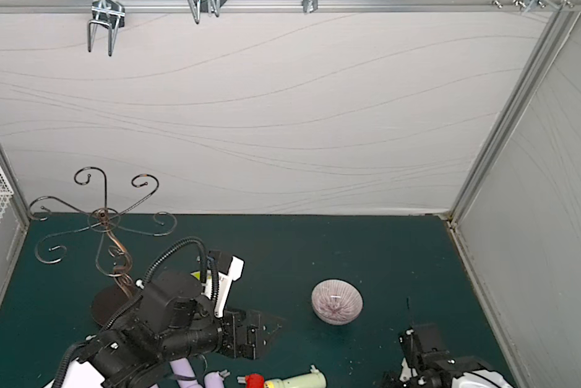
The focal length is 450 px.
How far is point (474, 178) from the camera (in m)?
1.15
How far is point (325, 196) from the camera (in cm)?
122.9
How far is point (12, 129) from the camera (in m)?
1.05
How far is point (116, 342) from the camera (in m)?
0.55
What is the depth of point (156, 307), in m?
0.54
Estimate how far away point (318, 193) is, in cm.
122.4
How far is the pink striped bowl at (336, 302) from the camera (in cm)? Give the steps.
Endpoints: (326, 322), (347, 281)
Actual span: about 10.6 cm
Apparent span = sqrt((347 - 326)^2 + (322 - 281)^2) = 46 px
Distance from the camera = focal length * actual span / apparent span = 450 * 10.6 / 46 = 103.7 cm
